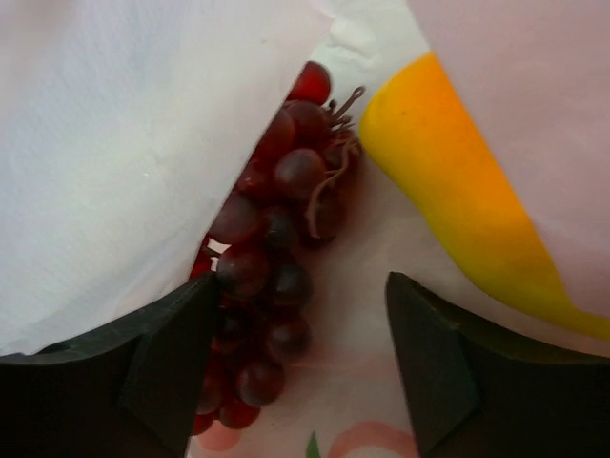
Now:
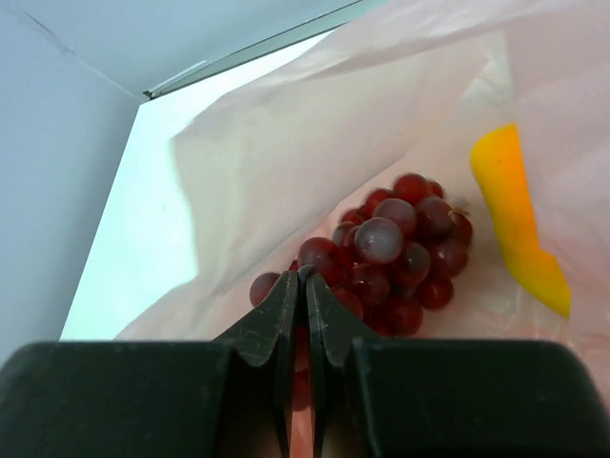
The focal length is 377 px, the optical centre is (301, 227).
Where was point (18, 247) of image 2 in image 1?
out of view
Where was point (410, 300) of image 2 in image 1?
moved
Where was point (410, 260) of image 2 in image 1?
moved
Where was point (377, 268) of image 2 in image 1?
moved
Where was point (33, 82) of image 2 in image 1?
out of view
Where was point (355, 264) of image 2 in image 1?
moved
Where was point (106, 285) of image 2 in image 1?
out of view
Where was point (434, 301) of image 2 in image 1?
moved
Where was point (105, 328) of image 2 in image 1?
out of view
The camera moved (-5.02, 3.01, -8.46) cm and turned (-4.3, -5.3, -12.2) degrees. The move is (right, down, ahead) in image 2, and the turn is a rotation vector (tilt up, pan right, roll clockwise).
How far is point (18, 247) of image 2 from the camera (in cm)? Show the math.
Match in image 1: out of view, so can't triangulate
Depth by eye ≈ 56.9 cm
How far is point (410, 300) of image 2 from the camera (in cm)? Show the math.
Match in image 1: it moved, so can't triangulate
Depth by eye ≈ 17.9 cm
